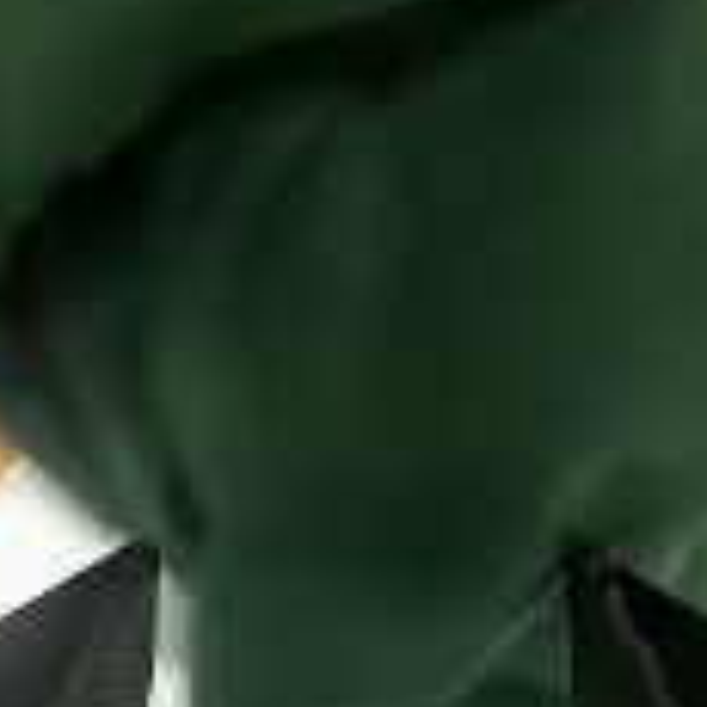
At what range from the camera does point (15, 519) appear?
20.6 cm

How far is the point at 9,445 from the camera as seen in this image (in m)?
0.20

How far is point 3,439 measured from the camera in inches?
7.84

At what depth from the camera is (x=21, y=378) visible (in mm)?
193
